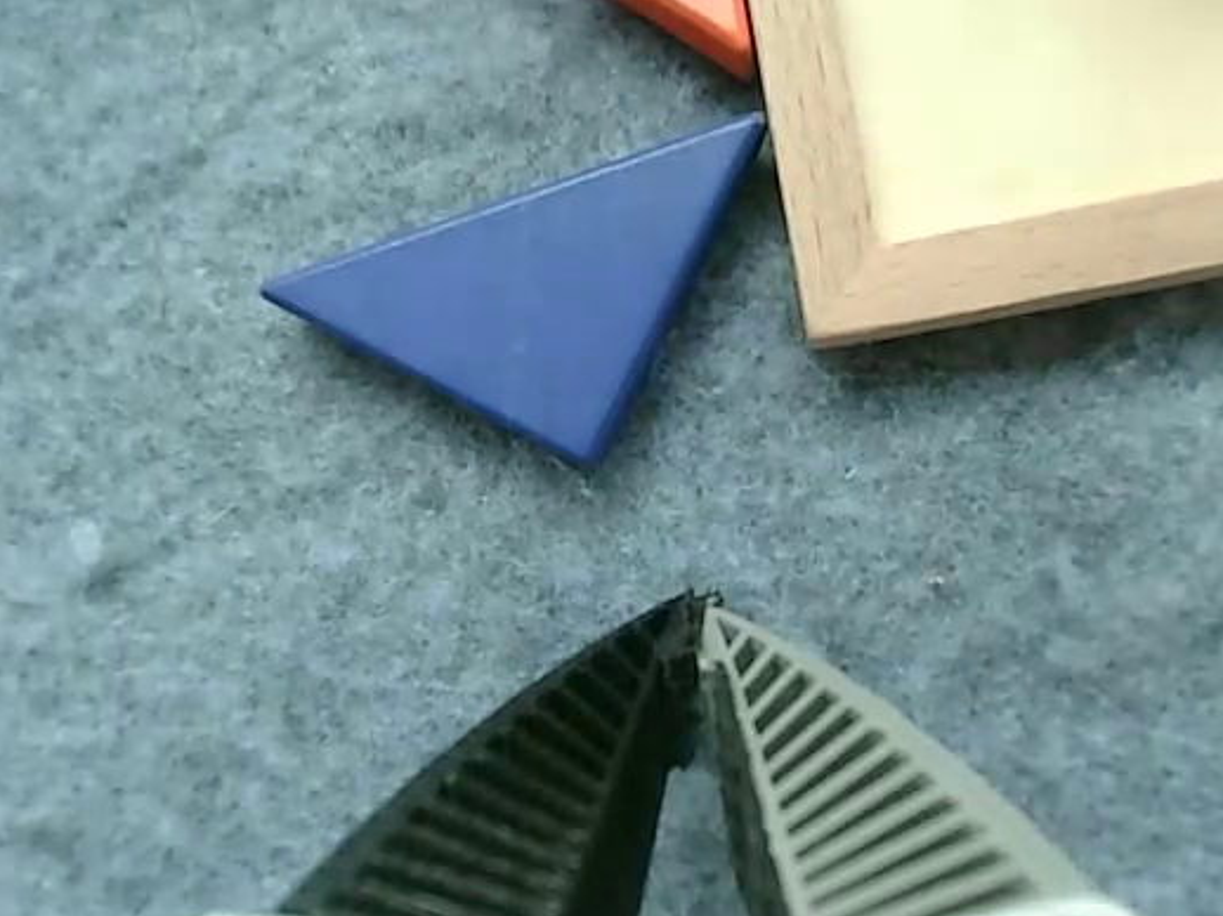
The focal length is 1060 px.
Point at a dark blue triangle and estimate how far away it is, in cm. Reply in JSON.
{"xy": [530, 305], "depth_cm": 12.8}
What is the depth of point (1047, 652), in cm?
13.0
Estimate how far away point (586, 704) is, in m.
0.109
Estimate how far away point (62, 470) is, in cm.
14.3
